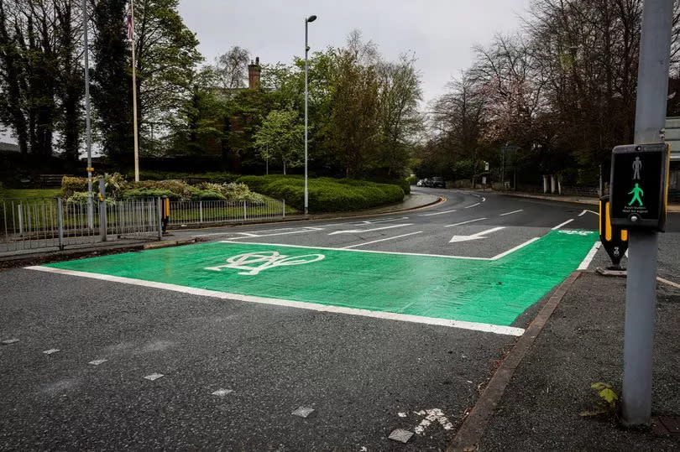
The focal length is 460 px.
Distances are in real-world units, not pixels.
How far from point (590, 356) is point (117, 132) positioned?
3869cm

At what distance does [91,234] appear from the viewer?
42.6 ft

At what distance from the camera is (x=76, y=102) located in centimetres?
3734

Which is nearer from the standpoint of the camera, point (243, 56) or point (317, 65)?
point (317, 65)

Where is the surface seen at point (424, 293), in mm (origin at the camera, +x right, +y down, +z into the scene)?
(1320, 1051, 7133)

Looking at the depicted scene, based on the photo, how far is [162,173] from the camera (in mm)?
39156

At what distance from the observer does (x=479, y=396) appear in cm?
356

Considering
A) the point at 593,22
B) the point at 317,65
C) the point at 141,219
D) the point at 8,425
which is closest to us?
the point at 8,425

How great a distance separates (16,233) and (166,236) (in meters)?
4.04

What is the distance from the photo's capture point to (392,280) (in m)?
8.06

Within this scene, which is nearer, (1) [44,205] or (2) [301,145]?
(1) [44,205]

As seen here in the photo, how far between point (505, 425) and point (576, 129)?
39113 millimetres

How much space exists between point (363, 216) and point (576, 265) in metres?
16.9

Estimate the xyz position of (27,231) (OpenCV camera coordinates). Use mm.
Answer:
(-7931, 128, 11562)

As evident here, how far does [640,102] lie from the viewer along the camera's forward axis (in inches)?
114

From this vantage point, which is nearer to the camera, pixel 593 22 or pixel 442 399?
pixel 442 399

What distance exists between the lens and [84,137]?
37.8 meters

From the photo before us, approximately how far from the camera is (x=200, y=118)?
41406mm

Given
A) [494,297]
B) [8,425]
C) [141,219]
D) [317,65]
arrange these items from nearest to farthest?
1. [8,425]
2. [494,297]
3. [141,219]
4. [317,65]

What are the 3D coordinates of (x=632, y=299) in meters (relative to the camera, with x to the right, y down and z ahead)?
(1.92, 0.48, 2.98)

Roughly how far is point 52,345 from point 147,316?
1.20 meters

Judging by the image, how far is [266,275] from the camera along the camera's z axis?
8.53 m

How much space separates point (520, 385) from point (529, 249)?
9236mm
